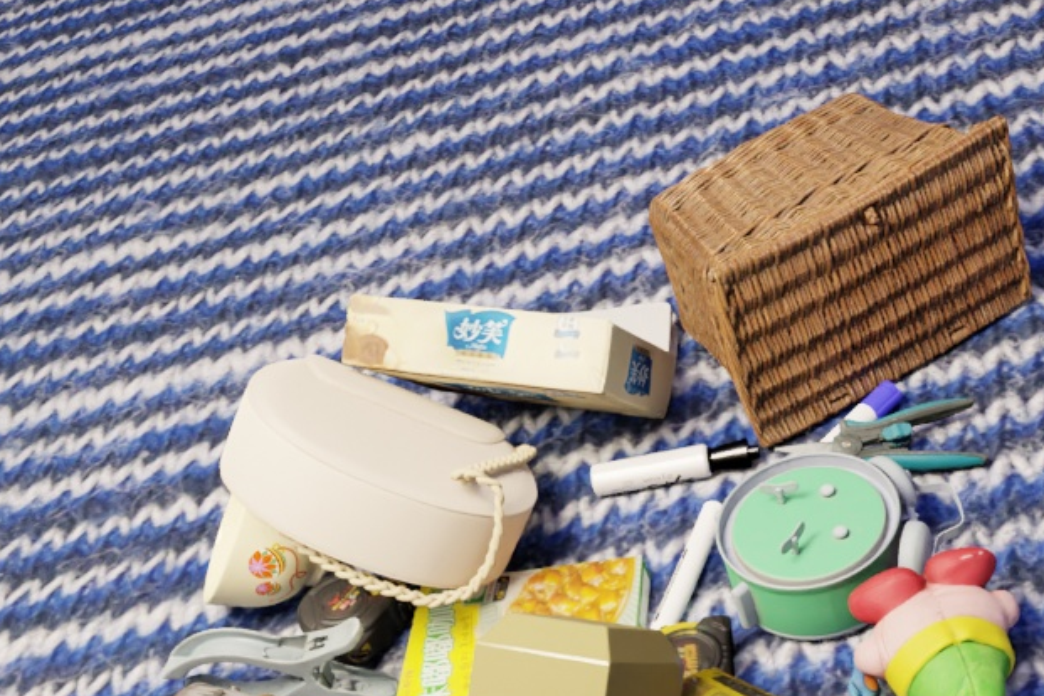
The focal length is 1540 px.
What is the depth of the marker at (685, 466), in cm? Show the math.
Opposite edges: (589, 482), (761, 451)
Physical size across the view ≈ 13.0 cm
Size in the image = sqrt((761 - 589)^2 + (482 - 451)^2) = 175 px
Depth = focal length * physical size / size in the image = 1540 * 13.0 / 175 = 114.4 cm
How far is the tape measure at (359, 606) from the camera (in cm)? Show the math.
Opposite edges: (299, 603), (396, 639)
Physical size across the view ≈ 7.5 cm
Size in the image = sqrt((396 - 299)^2 + (639 - 603)^2) = 103 px
Depth = focal length * physical size / size in the image = 1540 * 7.5 / 103 = 112.1 cm
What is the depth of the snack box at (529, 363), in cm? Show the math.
Opposite edges: (340, 353), (675, 363)
Physical size across the view ≈ 25.2 cm
Size in the image = sqrt((675 - 340)^2 + (363 - 353)^2) = 335 px
Depth = focal length * physical size / size in the image = 1540 * 25.2 / 335 = 115.8 cm
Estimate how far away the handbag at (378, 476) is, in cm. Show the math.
Opposite edges: (232, 420), (522, 536)
Physical size across the view ≈ 21.9 cm
Size in the image = sqrt((522 - 232)^2 + (536 - 420)^2) = 312 px
Depth = focal length * physical size / size in the image = 1540 * 21.9 / 312 = 108.1 cm
